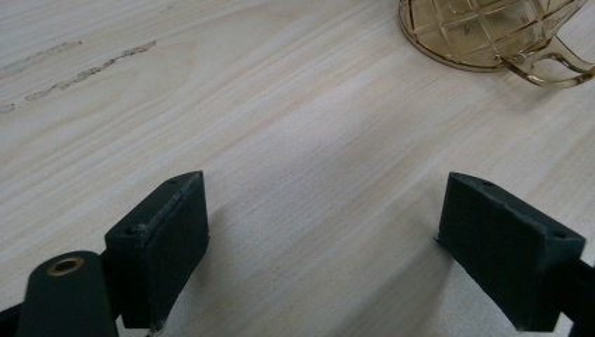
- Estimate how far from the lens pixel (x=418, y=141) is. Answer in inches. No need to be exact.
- It's roughly 5 in from the lens.
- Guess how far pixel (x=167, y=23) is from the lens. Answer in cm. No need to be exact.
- Approximately 16 cm.
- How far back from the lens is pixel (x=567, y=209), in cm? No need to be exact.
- 11 cm or so.
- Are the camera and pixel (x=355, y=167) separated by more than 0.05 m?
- yes
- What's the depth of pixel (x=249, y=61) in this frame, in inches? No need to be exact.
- About 6 in.
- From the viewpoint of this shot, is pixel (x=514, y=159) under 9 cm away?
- no
